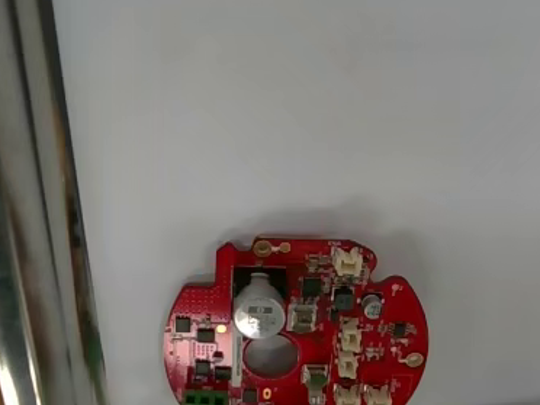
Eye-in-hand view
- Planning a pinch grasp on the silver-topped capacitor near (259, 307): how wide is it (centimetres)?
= 1.5
